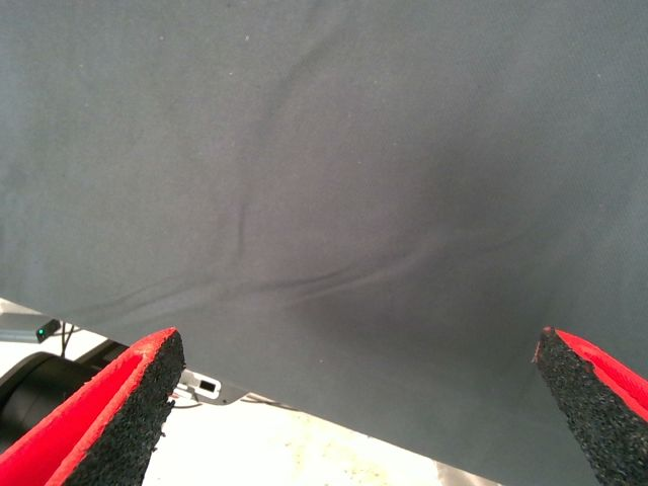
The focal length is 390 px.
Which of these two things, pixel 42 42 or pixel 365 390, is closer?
pixel 42 42

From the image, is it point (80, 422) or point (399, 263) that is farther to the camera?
point (399, 263)

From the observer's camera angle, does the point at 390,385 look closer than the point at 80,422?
No

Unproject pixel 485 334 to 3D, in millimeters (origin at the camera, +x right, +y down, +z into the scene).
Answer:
(77, 41, 189)

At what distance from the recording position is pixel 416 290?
185mm

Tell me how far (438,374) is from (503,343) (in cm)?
3.6

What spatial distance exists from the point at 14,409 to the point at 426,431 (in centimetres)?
47.4

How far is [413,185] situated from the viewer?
167 mm

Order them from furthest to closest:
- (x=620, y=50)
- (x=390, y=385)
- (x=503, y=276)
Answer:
(x=390, y=385) → (x=503, y=276) → (x=620, y=50)

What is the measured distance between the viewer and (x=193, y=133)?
168mm

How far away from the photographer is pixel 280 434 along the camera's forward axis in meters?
1.644

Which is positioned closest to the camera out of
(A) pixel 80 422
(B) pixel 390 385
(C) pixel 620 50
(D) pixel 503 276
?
(A) pixel 80 422

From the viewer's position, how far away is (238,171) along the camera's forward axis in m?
0.173

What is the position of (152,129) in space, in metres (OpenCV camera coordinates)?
(-0.076, -0.053, 0.170)

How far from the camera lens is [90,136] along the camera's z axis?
0.569 ft

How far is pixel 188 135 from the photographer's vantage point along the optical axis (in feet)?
0.554

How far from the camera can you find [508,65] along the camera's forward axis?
0.147m

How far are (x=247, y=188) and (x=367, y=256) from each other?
0.205 ft

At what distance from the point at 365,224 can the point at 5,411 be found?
498mm

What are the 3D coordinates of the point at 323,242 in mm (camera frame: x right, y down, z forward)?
(-2, -4, 181)

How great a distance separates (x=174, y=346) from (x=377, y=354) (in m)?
0.128

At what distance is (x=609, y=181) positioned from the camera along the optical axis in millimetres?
158
